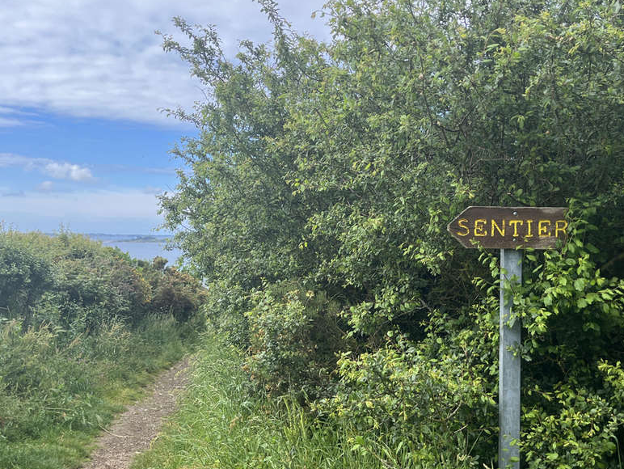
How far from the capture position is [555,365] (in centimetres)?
425

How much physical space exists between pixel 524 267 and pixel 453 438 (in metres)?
1.40

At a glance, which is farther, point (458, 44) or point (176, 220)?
point (176, 220)

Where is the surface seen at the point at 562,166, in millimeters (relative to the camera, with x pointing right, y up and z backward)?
(1861, 505, -3924)

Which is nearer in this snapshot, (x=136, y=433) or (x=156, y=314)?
(x=136, y=433)

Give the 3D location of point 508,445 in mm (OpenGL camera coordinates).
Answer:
(1337, -1437, -3511)

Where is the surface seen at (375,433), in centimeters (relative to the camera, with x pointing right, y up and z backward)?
(50, -159, -412)

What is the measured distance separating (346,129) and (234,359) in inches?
156

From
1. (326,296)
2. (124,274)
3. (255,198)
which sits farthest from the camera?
(124,274)

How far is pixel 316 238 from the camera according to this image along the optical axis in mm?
6612

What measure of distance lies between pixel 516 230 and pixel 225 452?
352 cm

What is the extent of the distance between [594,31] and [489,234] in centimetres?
150

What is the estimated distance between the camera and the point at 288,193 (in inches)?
295

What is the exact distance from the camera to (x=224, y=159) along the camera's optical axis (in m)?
9.12

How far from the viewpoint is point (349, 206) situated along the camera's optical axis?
18.8 ft

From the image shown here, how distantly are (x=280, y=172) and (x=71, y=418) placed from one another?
4843 mm

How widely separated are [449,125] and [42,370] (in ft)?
25.8

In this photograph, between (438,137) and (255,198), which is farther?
(255,198)

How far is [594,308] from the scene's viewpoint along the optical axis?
12.2ft

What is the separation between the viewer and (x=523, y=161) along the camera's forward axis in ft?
13.4

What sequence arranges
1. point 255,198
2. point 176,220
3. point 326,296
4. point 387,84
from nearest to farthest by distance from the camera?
1. point 387,84
2. point 326,296
3. point 255,198
4. point 176,220

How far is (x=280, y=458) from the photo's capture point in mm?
4491

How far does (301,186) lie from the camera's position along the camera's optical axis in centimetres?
601
